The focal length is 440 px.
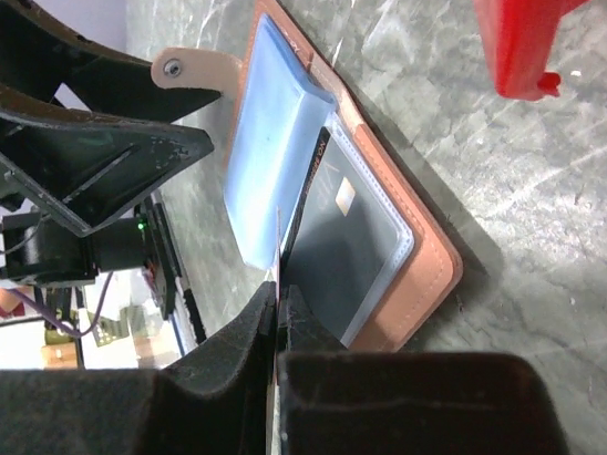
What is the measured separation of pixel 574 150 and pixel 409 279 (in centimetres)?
5.2

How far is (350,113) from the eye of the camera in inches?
5.71

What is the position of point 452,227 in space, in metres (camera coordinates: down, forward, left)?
(0.000, 0.118, -0.040)

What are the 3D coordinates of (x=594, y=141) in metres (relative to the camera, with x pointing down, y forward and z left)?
(-0.017, 0.084, -0.056)

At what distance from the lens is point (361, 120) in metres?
0.140

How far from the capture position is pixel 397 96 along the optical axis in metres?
0.132

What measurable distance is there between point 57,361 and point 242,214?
320.1 cm

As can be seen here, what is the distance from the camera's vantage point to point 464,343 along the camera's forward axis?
118 mm

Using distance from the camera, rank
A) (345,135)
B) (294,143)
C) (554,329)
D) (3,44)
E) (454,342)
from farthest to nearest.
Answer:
(3,44) → (294,143) → (345,135) → (454,342) → (554,329)

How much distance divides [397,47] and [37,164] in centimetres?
17.6

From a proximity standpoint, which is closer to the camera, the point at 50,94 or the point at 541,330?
the point at 541,330

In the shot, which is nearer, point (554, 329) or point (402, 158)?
point (554, 329)

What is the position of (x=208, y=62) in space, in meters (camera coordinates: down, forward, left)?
(-0.088, 0.232, 0.050)

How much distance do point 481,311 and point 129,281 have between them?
33.51 inches

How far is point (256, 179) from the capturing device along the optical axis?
7.68 inches

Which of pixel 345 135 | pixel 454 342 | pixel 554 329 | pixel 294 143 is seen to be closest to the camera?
pixel 554 329

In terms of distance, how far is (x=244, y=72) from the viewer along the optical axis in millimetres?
228

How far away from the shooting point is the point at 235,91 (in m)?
0.249

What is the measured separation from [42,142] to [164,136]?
2.22 inches

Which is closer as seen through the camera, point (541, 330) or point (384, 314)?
point (541, 330)

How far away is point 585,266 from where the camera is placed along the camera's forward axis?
0.088 metres

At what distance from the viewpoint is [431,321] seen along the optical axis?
0.421 feet

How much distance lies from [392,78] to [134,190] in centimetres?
15.5
